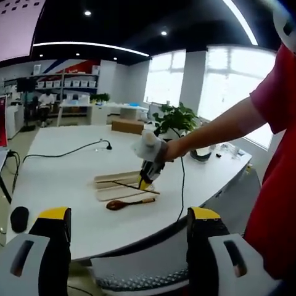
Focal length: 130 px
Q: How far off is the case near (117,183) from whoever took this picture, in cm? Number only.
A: 51.2
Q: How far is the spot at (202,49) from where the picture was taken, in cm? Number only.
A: 234.2
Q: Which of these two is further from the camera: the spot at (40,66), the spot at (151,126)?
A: spot at (40,66)
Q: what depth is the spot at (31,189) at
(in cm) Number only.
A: 33.6
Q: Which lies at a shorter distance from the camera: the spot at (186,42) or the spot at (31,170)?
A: spot at (31,170)
